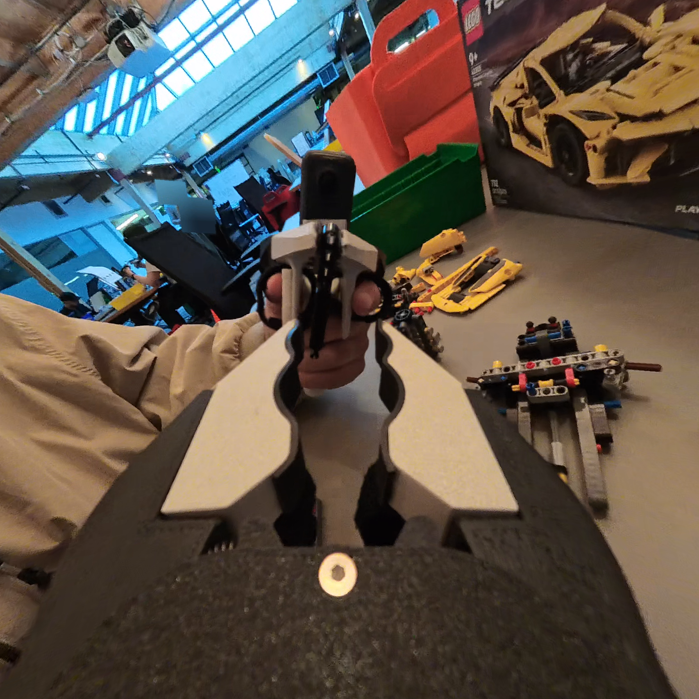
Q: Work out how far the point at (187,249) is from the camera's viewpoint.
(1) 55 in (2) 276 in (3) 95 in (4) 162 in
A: (1) 55 in
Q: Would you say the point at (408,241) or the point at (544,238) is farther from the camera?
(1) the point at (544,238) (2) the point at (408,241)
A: (2) the point at (408,241)
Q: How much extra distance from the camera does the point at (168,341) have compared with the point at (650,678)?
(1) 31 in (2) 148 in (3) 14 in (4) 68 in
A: (3) 14 in
